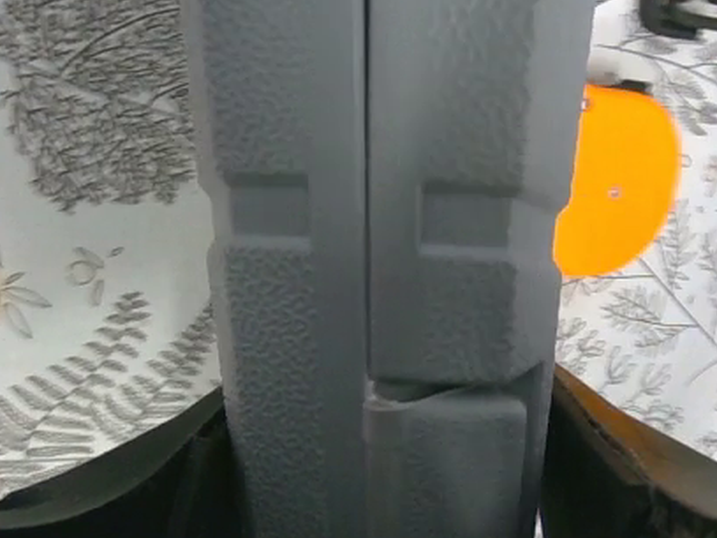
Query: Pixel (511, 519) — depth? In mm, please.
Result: Roughly 99 mm from the viewpoint.
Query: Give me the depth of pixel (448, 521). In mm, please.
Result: Approximately 99 mm.
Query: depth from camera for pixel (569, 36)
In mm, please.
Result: The depth is 78 mm.
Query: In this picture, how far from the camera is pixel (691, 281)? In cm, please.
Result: About 26.6 cm from the camera.
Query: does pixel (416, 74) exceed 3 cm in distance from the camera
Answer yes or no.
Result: yes
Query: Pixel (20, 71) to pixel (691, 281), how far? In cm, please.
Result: Just about 23.9 cm.
